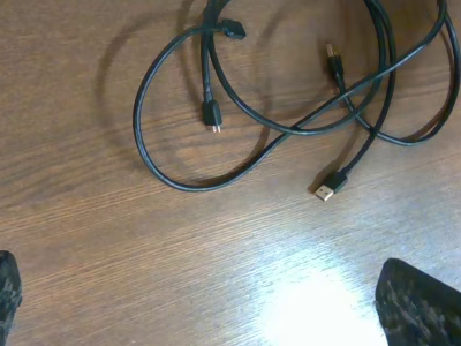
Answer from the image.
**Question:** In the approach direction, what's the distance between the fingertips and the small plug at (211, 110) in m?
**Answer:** 0.221

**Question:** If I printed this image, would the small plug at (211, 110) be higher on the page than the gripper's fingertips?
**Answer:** yes

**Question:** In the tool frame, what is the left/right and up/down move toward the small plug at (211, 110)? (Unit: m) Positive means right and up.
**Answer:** [+0.005, -0.040]

